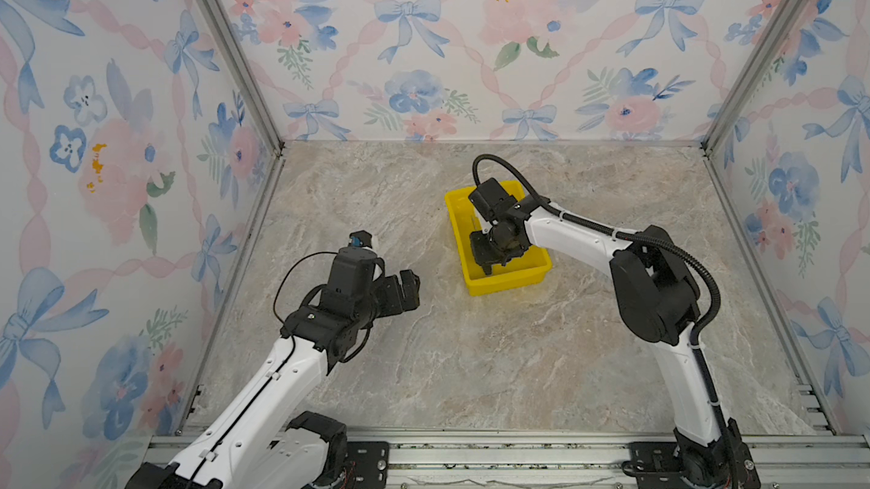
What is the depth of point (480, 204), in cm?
82.7
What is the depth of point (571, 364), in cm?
86.8
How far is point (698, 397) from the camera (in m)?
0.619
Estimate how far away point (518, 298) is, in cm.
95.1
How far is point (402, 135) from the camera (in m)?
1.242
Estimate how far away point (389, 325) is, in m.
0.914
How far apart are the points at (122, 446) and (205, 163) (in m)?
0.517
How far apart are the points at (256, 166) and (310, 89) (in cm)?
25.4
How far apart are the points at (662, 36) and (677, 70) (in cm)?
11.2
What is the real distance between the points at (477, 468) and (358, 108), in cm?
84.9
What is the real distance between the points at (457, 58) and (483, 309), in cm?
57.2
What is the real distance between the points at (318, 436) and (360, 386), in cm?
19.4
